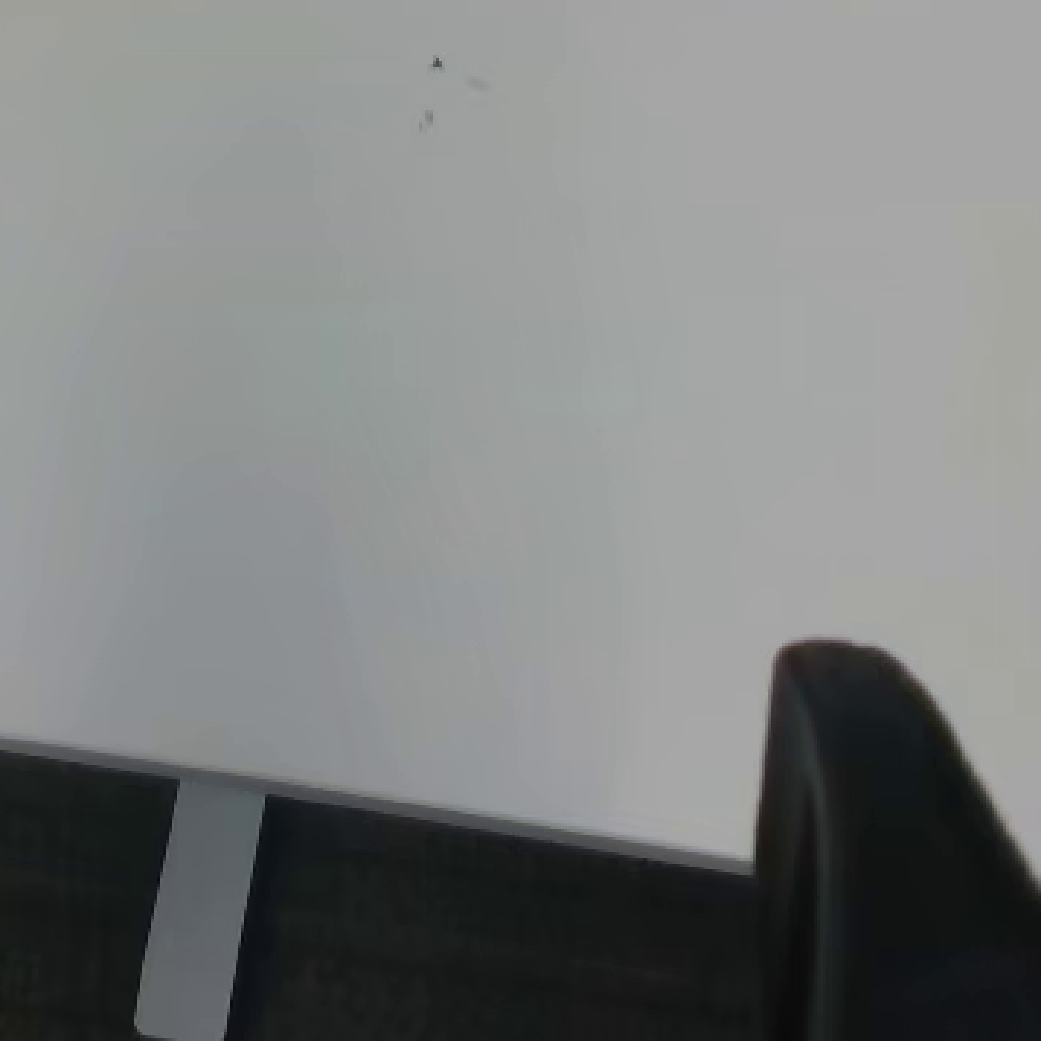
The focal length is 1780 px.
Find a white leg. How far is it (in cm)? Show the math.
Location: (196, 926)
Endpoints: (155, 906), (241, 921)
Apparent span = √((241 − 155)² + (921 − 906)²) = 87 px
True span ≈ 5.5 cm
Distance = focal length × true span / apparent span = 1780 × 5.5 / 87 = 112.5 cm
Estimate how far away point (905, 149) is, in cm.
55.7
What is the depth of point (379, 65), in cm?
57.6
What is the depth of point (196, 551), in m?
0.50
